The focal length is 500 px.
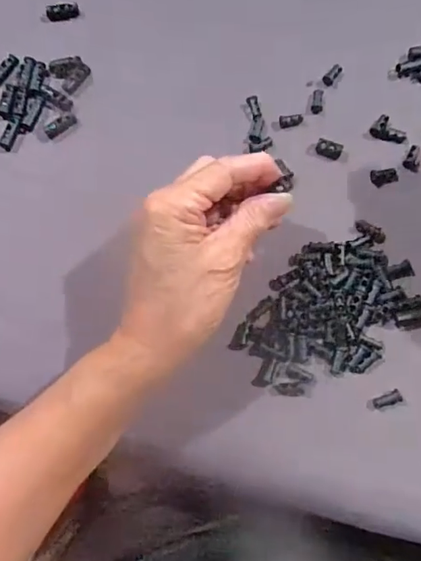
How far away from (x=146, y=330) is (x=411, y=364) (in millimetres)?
167

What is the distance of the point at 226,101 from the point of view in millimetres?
714

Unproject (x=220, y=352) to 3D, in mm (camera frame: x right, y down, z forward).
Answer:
(7, 46, 313)

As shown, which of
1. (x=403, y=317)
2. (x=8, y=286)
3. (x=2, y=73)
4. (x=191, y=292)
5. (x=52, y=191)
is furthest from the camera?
(x=8, y=286)

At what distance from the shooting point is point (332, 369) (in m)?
0.308

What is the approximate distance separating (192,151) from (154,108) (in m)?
0.079

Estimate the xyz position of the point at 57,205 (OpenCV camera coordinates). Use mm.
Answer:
(-209, -103, 681)

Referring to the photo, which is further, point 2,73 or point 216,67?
point 216,67

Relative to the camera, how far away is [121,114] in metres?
0.661

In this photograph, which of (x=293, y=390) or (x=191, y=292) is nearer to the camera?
(x=191, y=292)

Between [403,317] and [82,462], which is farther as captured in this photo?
[403,317]

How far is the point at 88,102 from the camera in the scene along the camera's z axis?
62.8 centimetres

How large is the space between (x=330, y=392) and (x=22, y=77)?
1.022 feet

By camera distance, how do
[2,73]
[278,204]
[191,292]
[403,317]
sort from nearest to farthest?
1. [191,292]
2. [278,204]
3. [403,317]
4. [2,73]

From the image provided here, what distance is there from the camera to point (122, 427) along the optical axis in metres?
0.278

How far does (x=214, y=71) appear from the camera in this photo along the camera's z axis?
70.2 cm

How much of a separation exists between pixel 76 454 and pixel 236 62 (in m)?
0.599

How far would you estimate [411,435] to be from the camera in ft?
0.958

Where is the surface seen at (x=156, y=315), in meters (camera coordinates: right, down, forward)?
(-0.028, 0.018, 0.254)

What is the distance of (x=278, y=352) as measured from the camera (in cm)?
30.9

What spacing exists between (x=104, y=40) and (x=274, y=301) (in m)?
0.470

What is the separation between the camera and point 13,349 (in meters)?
0.734

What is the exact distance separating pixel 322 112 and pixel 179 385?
0.216m
